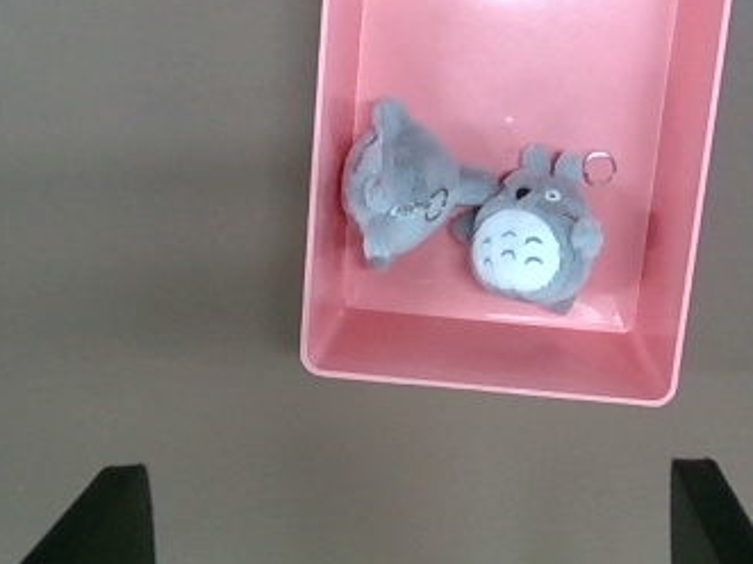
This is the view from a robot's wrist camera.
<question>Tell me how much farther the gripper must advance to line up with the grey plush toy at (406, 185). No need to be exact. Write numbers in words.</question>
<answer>Four hundred three millimetres.</answer>
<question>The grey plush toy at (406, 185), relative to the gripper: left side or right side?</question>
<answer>Left.</answer>
